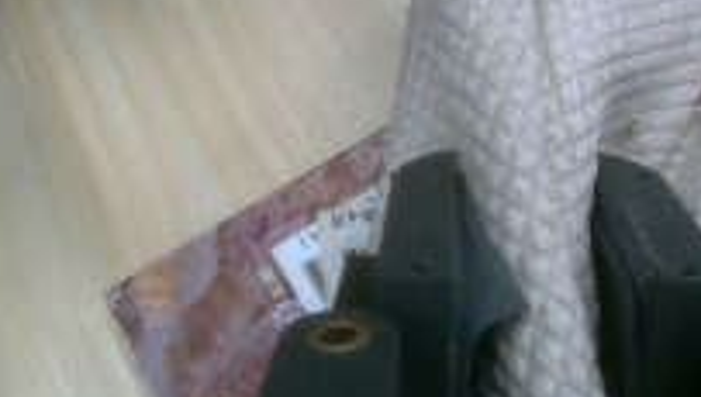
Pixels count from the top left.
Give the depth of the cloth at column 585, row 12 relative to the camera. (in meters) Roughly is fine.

0.09

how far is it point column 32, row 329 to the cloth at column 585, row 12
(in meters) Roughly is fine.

0.10

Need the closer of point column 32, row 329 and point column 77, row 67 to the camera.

point column 32, row 329

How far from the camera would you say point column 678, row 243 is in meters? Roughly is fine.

0.07

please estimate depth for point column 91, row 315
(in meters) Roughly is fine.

0.13

